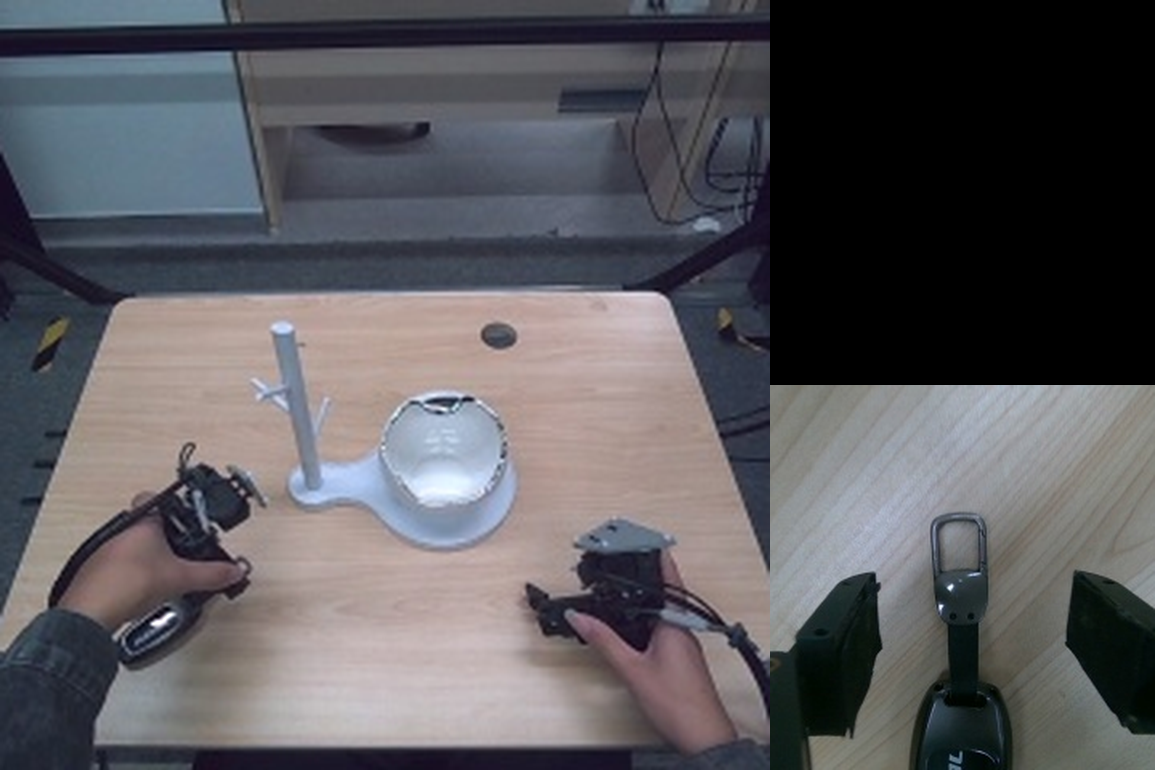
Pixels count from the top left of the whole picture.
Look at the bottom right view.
Determine whether the key fob located at [963, 740] is located at a distance greater than 10 inches from the camera. Answer: No.
What's the z-distance of the table located at [1097, 473] from the camera? Give it in inches. Reply in plain English. Answer: Looks like 5.3 inches.
the camera and the spot at [933, 445] more than 10 inches apart? Answer: No.
What depth would a depth sensor at the camera report for the spot at [1004, 544]? Give it in inches. Reply in plain English. Answer: It's about 5.5 inches away.
